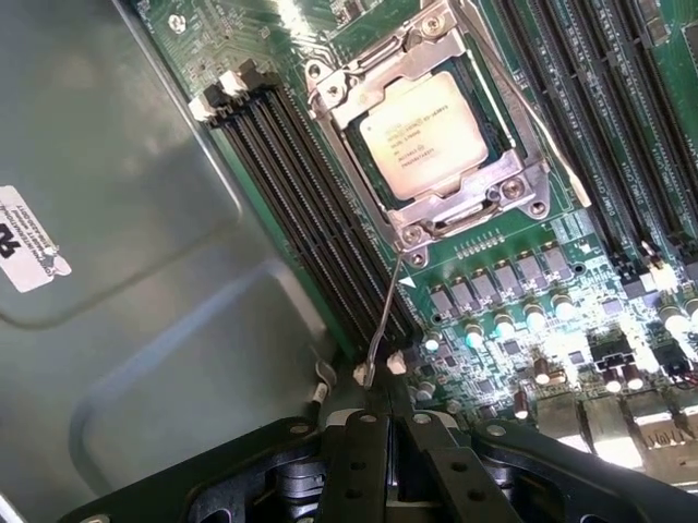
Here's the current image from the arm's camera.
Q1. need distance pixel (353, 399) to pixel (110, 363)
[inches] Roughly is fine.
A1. Approximately 5 in.

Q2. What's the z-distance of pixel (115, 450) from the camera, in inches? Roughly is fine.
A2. That's 5 in.

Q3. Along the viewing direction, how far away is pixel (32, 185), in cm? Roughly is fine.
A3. Close to 13 cm.

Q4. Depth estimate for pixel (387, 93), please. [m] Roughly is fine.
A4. Looks like 0.17 m.

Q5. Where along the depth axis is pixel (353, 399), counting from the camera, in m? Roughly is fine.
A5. It's about 0.22 m away.

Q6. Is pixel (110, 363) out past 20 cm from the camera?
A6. no

